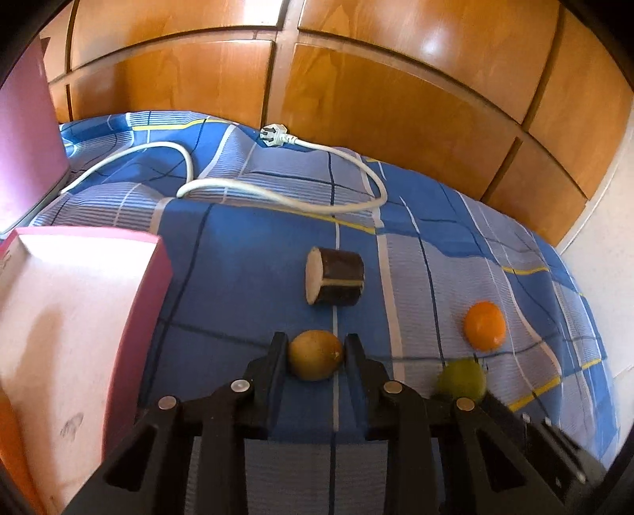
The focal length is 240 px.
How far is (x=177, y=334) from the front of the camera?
112 millimetres

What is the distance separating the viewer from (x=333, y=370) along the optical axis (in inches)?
4.29

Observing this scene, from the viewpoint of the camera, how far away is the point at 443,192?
286mm

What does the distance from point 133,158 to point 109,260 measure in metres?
0.199

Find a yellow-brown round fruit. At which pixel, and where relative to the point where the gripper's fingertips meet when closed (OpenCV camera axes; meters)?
(314, 355), offset (0.000, 0.001, -0.026)

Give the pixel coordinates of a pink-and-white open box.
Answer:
(71,317)

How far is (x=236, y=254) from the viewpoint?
0.484ft

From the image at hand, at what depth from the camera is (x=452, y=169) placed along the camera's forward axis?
315 millimetres

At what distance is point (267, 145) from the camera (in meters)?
0.264

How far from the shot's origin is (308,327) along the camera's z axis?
0.441ft

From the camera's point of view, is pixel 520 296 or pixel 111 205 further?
pixel 520 296

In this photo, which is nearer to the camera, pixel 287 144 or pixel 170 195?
pixel 170 195

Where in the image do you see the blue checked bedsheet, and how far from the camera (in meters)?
[246,277], 0.142 meters

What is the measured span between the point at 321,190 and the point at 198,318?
14.7 cm

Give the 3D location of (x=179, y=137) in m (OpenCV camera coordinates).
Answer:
(-0.170, -0.174, 0.236)

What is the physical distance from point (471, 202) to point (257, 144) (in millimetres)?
316

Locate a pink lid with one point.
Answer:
[28,138]

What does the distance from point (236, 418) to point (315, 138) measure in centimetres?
32.6

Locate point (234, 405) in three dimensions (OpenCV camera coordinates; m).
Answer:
(-0.026, 0.041, 0.067)

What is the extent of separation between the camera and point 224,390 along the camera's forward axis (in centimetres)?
7.3

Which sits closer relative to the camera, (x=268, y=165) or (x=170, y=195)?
(x=170, y=195)
